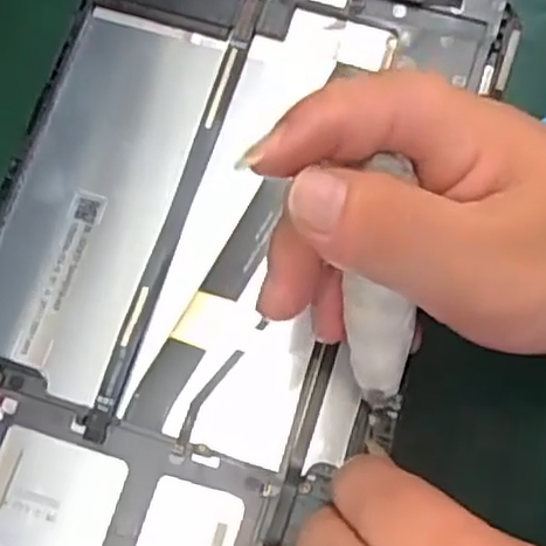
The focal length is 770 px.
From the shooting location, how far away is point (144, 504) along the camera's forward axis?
235 millimetres

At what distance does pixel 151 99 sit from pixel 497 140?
13.6cm

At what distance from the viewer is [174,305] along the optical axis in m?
0.25

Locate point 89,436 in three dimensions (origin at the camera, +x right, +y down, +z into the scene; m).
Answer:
(-0.058, 0.052, 0.239)

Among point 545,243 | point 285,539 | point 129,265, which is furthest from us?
point 129,265

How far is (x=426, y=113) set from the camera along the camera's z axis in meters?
0.18

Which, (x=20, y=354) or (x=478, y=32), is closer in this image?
(x=20, y=354)

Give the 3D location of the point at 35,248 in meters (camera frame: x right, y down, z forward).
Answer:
(-0.080, -0.008, 0.260)

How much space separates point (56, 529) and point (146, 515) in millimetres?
28

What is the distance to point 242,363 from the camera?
9.74 inches

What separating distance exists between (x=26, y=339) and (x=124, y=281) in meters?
0.04

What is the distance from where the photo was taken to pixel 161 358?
9.75 inches

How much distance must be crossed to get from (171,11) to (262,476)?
16.7 cm

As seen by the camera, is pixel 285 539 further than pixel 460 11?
No

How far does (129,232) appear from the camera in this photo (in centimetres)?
26.1

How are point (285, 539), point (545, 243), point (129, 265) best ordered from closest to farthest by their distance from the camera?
1. point (545, 243)
2. point (285, 539)
3. point (129, 265)

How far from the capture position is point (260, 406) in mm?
244

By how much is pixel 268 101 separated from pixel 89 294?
0.09 m

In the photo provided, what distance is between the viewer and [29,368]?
0.814ft

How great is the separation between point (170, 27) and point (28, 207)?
3.23 inches

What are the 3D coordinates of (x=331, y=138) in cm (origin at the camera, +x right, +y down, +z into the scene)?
(1.3, -3.1, 17.9)

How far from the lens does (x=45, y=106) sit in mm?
277
